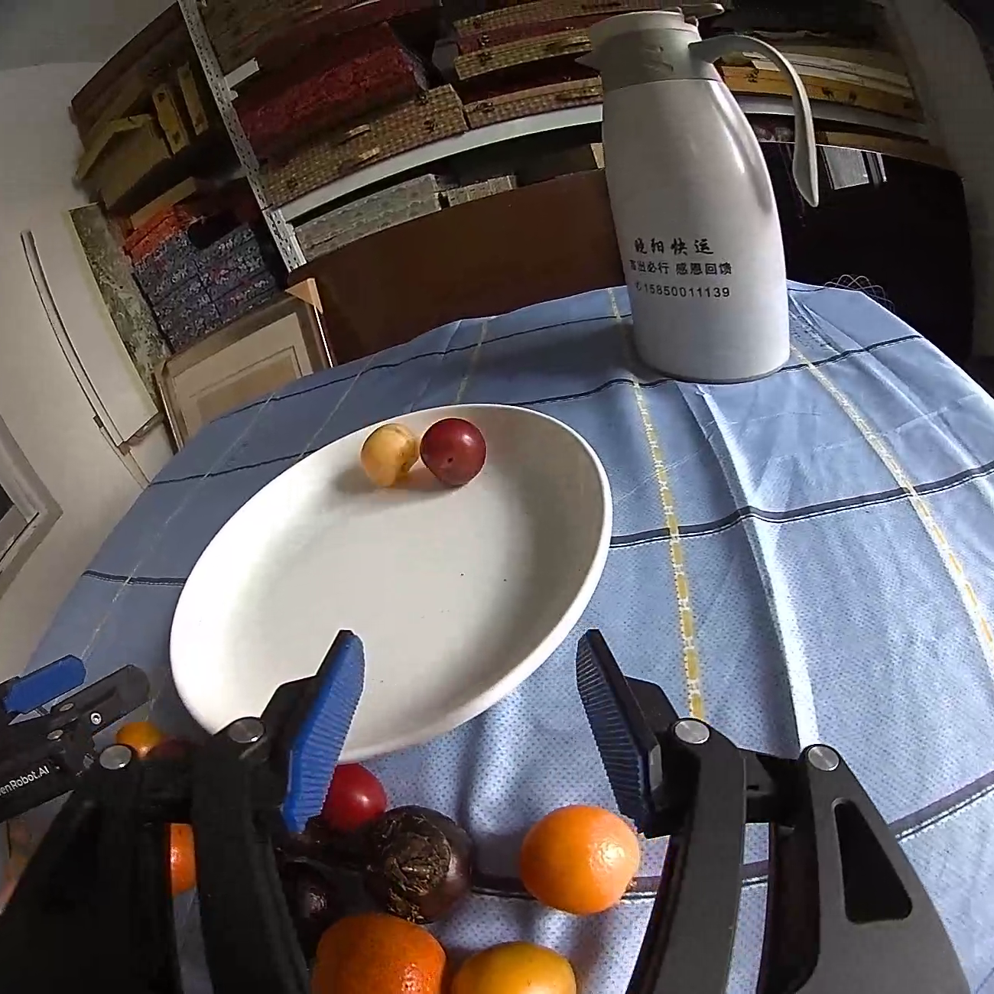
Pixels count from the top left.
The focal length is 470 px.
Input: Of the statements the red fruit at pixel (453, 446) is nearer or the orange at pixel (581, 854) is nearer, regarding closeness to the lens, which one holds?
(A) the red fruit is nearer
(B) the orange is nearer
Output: (B) the orange is nearer
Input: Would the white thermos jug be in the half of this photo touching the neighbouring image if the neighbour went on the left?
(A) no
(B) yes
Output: (A) no
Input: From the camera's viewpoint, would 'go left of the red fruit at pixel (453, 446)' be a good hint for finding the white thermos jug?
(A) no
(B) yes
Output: (A) no
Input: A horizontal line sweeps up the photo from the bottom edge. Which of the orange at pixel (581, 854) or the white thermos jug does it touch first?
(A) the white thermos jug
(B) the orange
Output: (B) the orange
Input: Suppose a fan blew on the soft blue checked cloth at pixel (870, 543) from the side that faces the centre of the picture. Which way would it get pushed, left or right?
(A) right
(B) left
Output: (A) right
